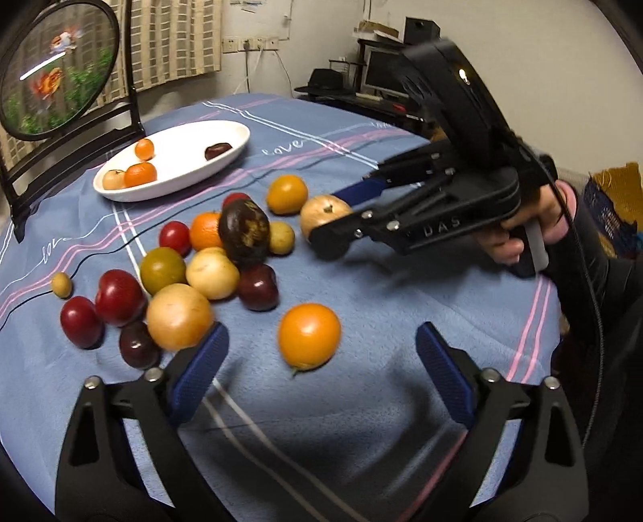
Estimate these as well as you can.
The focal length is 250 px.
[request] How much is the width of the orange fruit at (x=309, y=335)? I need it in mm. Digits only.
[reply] 35
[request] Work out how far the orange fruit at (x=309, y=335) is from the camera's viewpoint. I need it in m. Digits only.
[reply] 0.12
